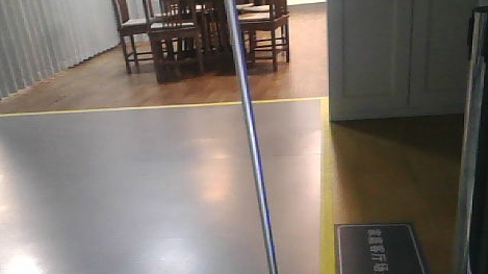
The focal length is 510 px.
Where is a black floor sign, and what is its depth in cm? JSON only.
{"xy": [380, 257], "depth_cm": 175.1}
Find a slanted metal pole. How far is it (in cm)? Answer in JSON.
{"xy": [234, 19], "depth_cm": 110.0}
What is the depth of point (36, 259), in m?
1.998
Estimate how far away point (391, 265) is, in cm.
170.7
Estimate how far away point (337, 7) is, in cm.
284.7
